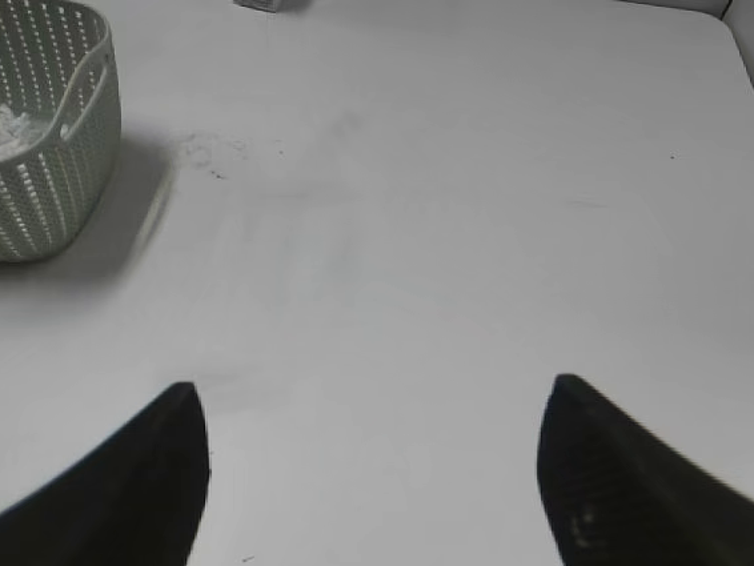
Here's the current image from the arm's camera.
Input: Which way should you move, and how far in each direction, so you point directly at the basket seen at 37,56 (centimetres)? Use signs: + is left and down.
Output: [20.9, -3.8]
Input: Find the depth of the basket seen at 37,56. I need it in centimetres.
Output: 41.7
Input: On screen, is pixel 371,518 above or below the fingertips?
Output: below
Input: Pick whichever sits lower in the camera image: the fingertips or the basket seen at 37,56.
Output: the fingertips
